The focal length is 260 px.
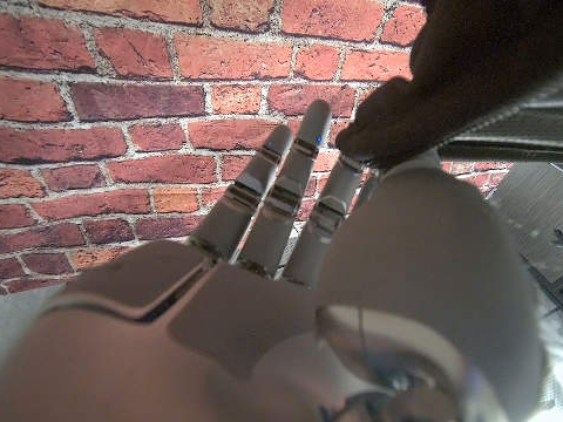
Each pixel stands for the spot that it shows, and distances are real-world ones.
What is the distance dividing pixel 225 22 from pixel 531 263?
213.1cm

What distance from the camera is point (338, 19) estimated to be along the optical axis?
17.21 inches

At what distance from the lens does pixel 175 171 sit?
0.569 meters

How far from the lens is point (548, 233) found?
4.625 feet

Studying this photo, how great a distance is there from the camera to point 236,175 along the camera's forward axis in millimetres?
593

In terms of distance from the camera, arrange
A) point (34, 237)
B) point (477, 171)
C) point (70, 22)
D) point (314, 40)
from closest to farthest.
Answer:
1. point (70, 22)
2. point (314, 40)
3. point (34, 237)
4. point (477, 171)

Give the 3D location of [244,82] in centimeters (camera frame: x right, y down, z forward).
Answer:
(-6.2, -20.9, 48.2)

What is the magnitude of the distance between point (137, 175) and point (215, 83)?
23.4cm

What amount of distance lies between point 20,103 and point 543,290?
7.777 ft

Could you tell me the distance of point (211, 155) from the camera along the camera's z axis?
0.561 m

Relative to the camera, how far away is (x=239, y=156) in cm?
57.2

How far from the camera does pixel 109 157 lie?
52.2 centimetres

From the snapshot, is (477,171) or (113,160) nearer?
(113,160)

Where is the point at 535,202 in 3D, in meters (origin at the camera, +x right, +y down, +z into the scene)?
(1.606, -0.054, 1.451)

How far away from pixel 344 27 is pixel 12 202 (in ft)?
2.162

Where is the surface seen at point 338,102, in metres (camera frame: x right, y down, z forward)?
(0.122, -0.211, 0.546)

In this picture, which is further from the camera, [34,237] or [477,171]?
[477,171]

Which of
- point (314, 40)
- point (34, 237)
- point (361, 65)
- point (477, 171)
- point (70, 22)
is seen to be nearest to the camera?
point (70, 22)

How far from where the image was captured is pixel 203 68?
450 millimetres

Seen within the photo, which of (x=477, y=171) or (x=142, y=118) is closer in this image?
(x=142, y=118)

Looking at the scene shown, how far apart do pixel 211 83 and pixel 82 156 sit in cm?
25.6

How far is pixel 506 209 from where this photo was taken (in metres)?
1.620

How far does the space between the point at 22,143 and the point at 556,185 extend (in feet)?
7.249
